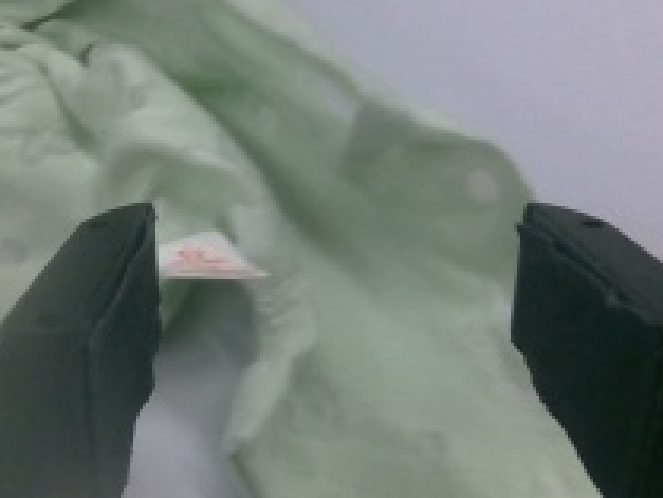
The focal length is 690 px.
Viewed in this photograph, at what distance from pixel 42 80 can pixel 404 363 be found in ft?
0.35

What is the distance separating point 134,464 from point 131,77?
0.270ft

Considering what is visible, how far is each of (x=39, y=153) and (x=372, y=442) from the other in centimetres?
9.7

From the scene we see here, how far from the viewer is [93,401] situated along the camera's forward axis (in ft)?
0.22

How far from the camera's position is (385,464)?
0.407 feet

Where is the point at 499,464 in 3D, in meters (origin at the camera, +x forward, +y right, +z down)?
(0.125, 0.029, 0.037)

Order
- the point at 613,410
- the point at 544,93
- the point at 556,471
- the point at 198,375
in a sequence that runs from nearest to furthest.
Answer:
1. the point at 613,410
2. the point at 556,471
3. the point at 198,375
4. the point at 544,93

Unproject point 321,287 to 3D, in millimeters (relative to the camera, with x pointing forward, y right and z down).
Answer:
(152, -2, 8)

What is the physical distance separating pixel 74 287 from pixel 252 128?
9.0cm

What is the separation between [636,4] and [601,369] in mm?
210

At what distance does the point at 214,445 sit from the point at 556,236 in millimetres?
87

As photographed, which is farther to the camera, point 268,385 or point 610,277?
point 268,385

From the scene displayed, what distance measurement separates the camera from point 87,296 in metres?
0.07

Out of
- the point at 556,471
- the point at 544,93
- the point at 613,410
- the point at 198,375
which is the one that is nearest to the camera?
the point at 613,410

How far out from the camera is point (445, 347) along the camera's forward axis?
0.491 ft

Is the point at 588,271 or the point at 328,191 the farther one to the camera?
the point at 328,191

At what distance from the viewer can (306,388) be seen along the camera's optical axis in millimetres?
133

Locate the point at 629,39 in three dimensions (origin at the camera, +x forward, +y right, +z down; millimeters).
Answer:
(235, 99, -71)

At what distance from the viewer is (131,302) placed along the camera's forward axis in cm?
8.0

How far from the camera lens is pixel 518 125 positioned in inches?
8.08

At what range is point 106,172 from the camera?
0.475ft

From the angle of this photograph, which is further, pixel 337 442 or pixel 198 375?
pixel 198 375

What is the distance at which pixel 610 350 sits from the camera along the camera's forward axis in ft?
0.26
